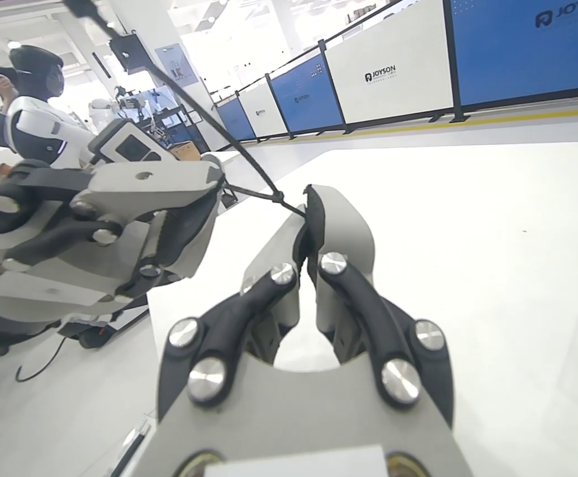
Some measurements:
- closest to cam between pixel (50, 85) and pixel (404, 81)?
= pixel (50, 85)
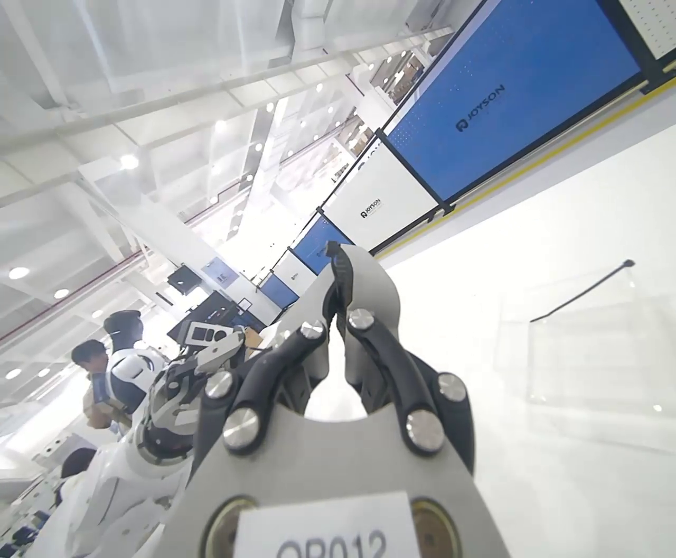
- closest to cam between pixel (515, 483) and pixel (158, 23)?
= pixel (515, 483)
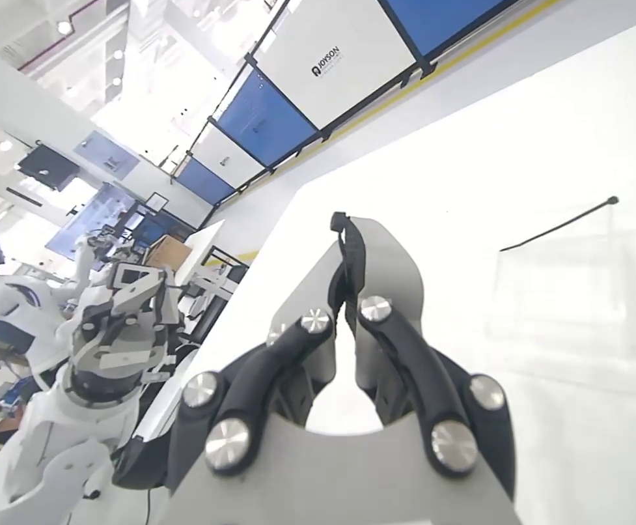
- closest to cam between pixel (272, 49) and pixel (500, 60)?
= pixel (500, 60)
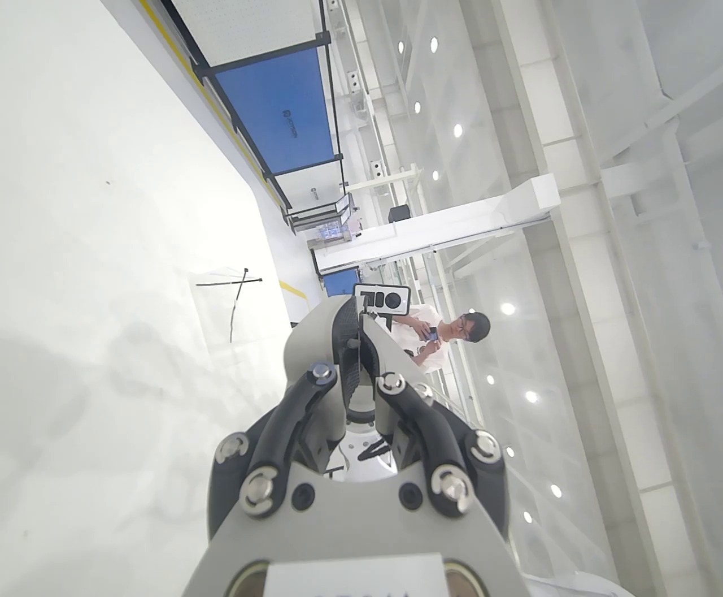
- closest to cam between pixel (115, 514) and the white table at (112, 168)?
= pixel (115, 514)
